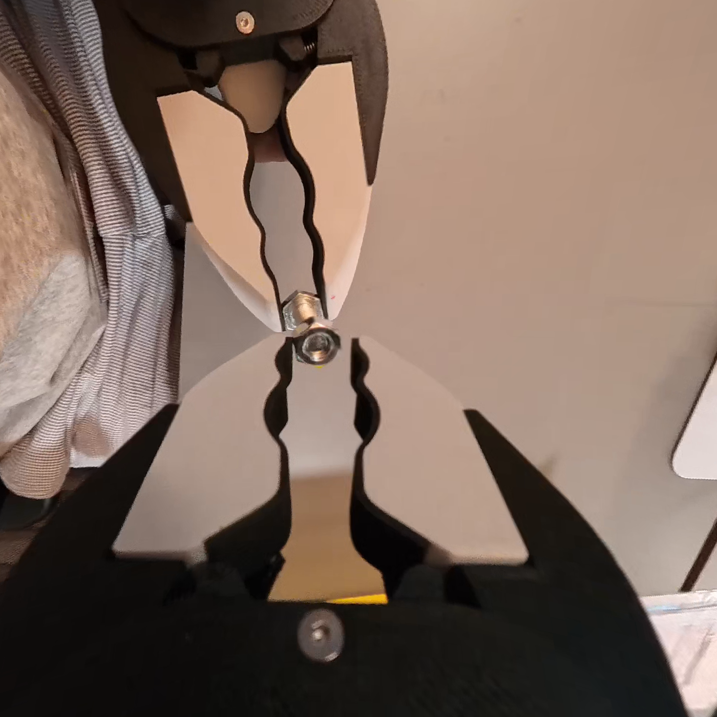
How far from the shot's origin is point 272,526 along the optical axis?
0.230 ft

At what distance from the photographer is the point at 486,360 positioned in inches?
13.70

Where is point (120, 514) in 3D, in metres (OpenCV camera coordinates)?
(-0.042, 0.028, 0.065)

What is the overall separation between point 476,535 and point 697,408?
0.46m

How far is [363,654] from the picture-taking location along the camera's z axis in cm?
4.8

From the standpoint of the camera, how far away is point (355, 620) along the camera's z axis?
0.05 metres

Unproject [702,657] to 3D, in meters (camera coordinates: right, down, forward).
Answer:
(0.448, 0.398, 0.561)

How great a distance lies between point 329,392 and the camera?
1.059 ft

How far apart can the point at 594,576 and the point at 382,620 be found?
3.6cm

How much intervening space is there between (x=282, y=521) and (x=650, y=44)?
398 mm

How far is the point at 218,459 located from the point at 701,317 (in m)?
0.46

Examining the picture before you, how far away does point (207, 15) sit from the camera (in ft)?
0.40

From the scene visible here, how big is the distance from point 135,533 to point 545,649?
0.06 metres

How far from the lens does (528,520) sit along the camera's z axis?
0.238ft

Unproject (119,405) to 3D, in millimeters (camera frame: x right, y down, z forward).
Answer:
(-226, 45, 348)

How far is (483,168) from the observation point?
29.7cm

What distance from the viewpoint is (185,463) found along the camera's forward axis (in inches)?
2.98
